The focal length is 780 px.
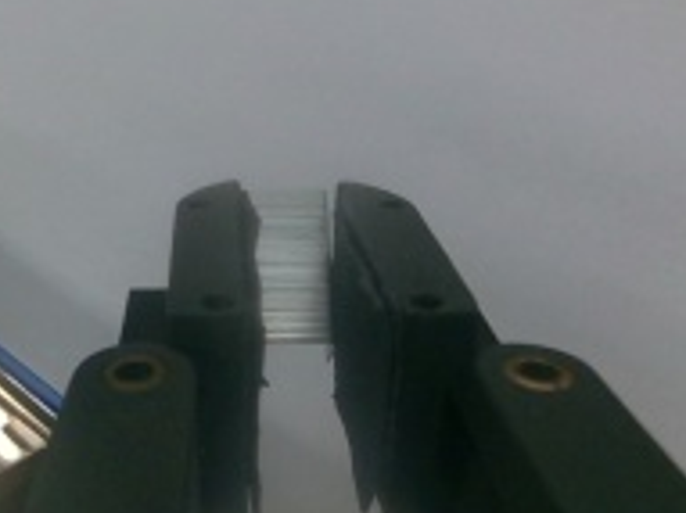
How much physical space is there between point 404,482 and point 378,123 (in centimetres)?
13.1

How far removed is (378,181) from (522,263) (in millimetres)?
37

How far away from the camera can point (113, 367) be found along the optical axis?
7.0 cm

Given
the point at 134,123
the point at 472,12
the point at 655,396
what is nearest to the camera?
the point at 655,396

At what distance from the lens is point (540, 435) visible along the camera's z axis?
0.216 ft

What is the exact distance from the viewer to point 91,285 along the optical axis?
0.553 feet

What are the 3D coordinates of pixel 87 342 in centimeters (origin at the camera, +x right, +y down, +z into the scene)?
(-5.4, 1.8, 16.2)

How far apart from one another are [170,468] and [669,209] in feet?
0.531

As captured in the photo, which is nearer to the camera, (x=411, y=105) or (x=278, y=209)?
(x=278, y=209)

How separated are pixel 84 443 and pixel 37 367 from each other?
10.7 cm

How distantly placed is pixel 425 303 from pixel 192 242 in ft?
0.088

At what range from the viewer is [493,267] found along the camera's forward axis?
180mm

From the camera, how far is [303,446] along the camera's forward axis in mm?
155

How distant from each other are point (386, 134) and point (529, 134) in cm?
3.5

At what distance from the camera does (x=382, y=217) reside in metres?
0.094

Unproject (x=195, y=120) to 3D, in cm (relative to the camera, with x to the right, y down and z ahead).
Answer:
(-3.8, -3.5, 19.6)

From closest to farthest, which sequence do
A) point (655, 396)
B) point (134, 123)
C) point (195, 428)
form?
point (195, 428) → point (655, 396) → point (134, 123)

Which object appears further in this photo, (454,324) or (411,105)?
(411,105)

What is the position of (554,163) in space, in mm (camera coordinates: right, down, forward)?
(50, -23, 197)

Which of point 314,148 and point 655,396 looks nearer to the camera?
point 655,396

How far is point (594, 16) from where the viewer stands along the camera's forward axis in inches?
8.87

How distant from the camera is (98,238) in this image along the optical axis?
0.175m

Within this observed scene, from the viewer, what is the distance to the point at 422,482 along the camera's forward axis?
8.1 centimetres
